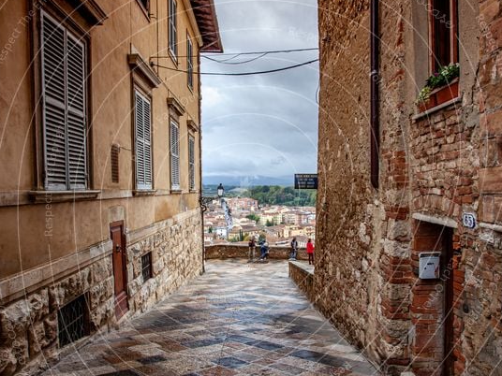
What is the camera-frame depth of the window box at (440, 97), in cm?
394.9
